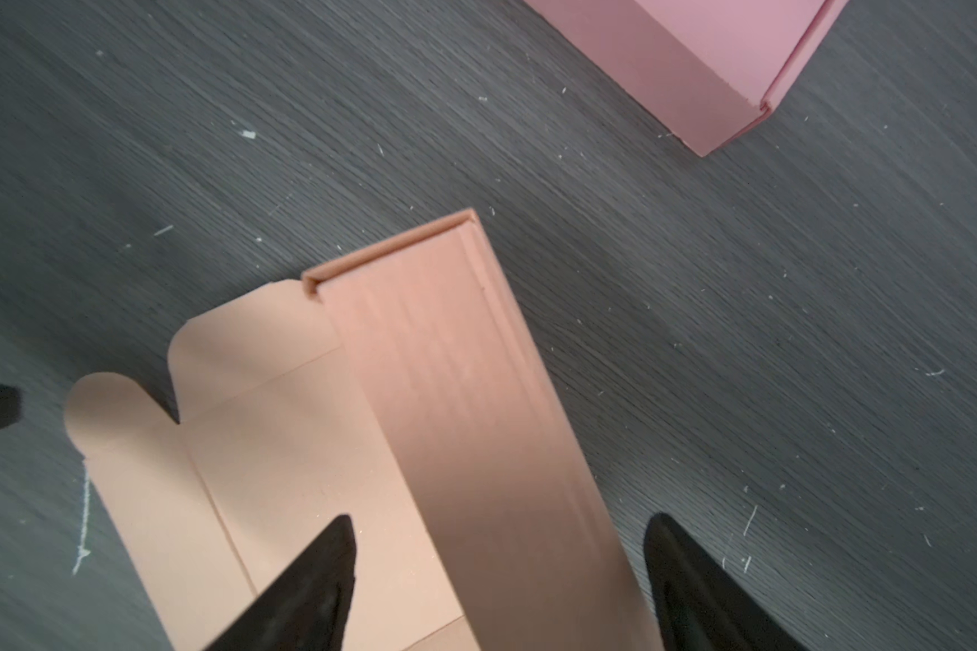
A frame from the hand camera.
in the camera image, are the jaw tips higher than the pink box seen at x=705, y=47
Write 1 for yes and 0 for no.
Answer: 0
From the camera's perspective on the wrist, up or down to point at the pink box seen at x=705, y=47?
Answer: up
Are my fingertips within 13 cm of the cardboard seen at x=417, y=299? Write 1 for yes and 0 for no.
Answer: 1
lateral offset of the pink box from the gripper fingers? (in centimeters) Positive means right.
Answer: +9
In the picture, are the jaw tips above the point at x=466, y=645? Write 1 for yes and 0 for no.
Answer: 1
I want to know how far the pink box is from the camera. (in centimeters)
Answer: 16
